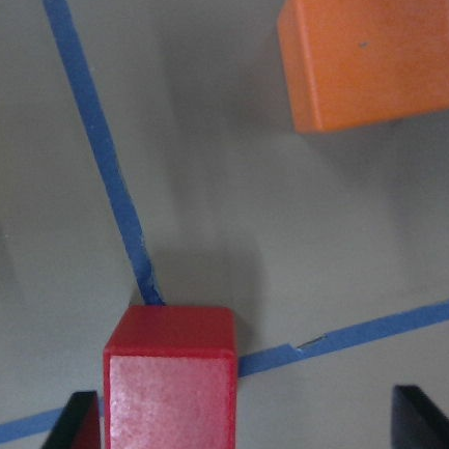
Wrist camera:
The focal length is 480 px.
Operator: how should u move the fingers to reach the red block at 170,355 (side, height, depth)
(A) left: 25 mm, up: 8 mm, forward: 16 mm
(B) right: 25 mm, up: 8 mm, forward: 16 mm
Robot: (A)
